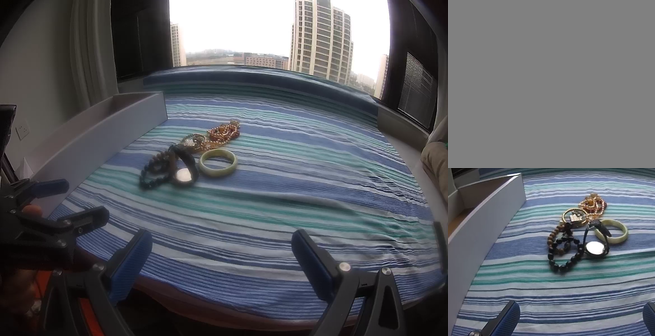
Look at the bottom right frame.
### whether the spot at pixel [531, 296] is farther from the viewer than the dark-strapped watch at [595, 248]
No.

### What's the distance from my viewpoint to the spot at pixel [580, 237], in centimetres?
30.9 centimetres.

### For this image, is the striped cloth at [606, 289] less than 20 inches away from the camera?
Yes.

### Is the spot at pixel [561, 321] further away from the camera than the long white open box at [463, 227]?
No.

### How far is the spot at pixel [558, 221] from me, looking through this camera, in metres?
0.356 metres.

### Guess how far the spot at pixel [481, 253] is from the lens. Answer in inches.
11.3 inches.

